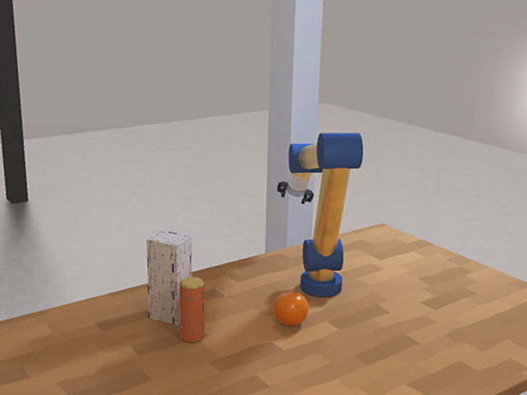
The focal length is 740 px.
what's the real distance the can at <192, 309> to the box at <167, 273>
12cm
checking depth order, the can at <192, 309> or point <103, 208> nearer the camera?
the can at <192, 309>
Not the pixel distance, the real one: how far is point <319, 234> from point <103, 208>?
288cm
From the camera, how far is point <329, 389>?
143cm
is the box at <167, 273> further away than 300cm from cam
nope
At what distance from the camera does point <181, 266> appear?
164cm
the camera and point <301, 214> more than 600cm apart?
nope
